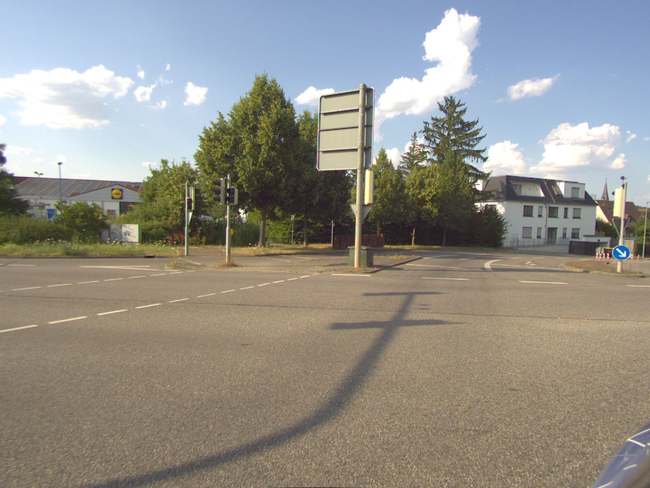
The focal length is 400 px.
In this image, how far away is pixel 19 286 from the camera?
30.2 feet

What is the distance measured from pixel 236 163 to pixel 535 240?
163 feet

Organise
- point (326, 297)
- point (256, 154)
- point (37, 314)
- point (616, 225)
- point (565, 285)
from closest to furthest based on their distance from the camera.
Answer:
point (37, 314), point (326, 297), point (565, 285), point (256, 154), point (616, 225)

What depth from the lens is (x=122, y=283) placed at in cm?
1000

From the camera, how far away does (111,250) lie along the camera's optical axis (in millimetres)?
18020

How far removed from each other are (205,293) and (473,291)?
6.38 m

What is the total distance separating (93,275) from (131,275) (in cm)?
111

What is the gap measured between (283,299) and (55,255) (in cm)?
1363

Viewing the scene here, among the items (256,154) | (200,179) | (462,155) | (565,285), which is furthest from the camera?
(462,155)

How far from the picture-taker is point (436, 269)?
601 inches

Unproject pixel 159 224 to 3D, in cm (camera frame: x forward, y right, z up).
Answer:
(2694, -1114, 125)

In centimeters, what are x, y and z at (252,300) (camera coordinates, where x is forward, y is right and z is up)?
(812, -146, -109)

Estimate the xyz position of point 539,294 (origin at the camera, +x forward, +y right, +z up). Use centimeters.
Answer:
(978, 513, -116)

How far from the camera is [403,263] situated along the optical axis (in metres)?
17.8

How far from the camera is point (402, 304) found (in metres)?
8.04

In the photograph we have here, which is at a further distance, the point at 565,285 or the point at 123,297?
the point at 565,285

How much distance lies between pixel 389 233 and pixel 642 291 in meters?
31.6

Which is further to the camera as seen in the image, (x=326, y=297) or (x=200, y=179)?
(x=200, y=179)

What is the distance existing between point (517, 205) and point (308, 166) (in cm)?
4209

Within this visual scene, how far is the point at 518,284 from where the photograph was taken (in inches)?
452

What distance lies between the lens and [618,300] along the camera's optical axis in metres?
9.06

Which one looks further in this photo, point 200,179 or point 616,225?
point 616,225

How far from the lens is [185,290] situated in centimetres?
918
